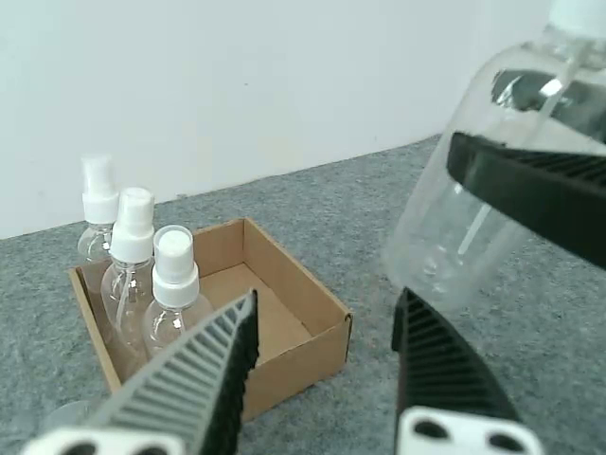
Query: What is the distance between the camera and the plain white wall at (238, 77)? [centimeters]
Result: Maybe 55.4 cm.
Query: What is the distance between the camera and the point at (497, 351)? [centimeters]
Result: Maybe 39.2 cm.
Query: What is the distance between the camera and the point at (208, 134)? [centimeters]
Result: Maybe 57.1 cm.
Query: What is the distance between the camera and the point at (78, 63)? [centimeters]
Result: Maybe 44.2 cm.
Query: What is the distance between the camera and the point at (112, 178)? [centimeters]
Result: Maybe 29.5 cm.
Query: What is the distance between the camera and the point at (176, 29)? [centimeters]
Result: Maybe 48.3 cm.
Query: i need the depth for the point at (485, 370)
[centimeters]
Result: The depth is 9.1 cm.
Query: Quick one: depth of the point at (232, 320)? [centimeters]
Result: I'd estimate 11.2 cm.
